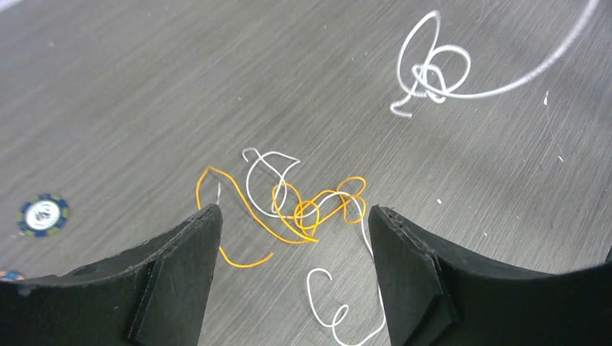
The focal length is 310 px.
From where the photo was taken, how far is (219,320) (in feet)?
0.92

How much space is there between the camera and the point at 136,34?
364 mm

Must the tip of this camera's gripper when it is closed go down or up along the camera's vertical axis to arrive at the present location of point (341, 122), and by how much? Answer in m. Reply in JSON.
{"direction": "up", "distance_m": 0.079}

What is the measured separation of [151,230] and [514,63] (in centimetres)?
51.0

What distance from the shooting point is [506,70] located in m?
0.43

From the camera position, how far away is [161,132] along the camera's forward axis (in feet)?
1.08

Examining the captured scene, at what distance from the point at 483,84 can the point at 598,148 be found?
6.75 inches

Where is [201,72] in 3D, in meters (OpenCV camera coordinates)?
(-0.121, -0.117, 0.360)

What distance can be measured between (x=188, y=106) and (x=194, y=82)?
31mm

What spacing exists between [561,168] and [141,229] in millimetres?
491

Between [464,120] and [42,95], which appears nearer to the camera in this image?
[42,95]

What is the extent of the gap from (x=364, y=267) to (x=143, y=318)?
0.27 metres

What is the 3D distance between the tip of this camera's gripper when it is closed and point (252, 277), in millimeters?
174

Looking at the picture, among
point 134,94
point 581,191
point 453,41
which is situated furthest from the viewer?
point 453,41

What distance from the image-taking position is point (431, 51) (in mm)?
421

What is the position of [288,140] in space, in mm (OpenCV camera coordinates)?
(-20, -36, 348)

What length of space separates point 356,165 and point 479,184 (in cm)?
15.0

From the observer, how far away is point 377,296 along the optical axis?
0.31 meters

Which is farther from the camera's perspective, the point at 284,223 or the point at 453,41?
the point at 453,41

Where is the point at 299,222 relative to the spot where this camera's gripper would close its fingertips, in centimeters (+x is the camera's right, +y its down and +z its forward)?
(-0.3, 3.2, 17.0)

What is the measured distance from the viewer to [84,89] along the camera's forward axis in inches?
13.08

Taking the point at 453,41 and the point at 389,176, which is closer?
the point at 389,176

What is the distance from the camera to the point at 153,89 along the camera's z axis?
34.4 centimetres

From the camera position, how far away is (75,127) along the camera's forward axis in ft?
1.04

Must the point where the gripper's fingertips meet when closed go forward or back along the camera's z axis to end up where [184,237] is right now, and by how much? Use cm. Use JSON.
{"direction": "back", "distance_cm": 4.8}

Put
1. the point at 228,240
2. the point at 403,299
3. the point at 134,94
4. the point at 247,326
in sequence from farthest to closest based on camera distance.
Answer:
1. the point at 134,94
2. the point at 228,240
3. the point at 247,326
4. the point at 403,299

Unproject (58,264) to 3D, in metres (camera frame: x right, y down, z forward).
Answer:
(-0.221, 0.082, 0.276)
